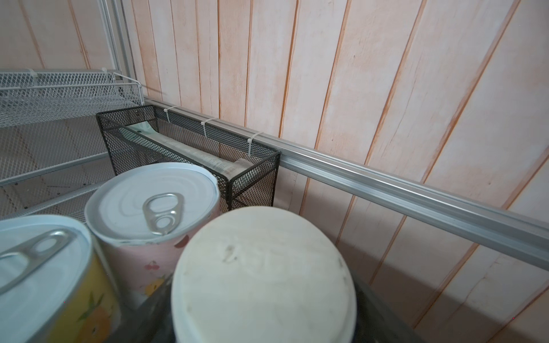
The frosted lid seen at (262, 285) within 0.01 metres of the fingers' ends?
No

